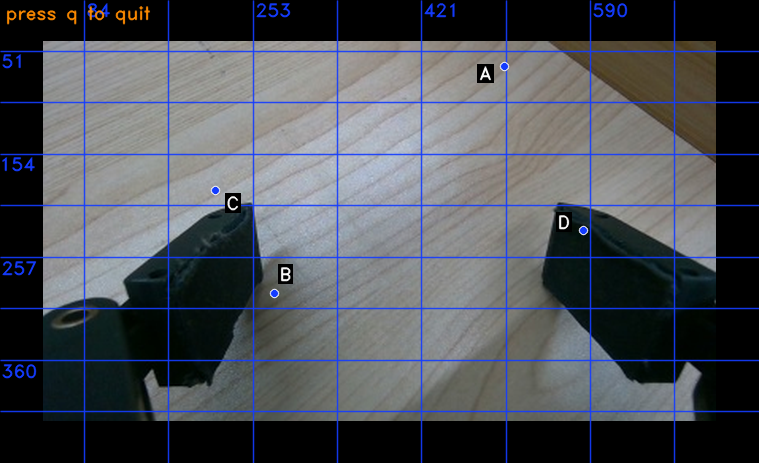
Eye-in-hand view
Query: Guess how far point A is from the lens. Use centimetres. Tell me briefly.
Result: 13.3 centimetres from the camera.
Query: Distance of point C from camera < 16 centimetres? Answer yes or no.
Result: yes
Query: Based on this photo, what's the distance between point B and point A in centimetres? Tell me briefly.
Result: roughly 11.9 centimetres
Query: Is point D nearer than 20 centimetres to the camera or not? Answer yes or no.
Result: yes
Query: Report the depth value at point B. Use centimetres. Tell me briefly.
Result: Roughly 9.6 centimetres.
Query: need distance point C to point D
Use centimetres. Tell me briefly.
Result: Just about 10.4 centimetres.
